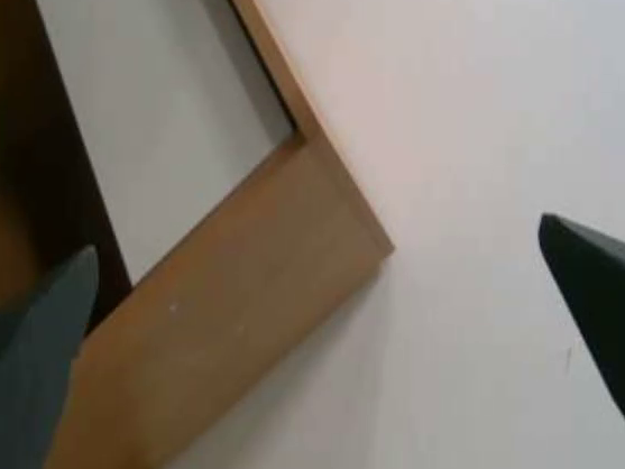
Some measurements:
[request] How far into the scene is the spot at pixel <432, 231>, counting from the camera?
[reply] 0.662 meters.
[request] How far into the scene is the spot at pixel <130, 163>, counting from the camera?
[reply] 0.410 meters.
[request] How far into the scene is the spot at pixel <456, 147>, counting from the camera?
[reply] 0.671 meters.
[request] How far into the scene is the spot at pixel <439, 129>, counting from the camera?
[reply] 0.681 meters.
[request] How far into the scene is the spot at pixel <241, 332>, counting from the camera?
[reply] 0.557 meters.
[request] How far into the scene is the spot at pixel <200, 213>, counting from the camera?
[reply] 0.387 meters.
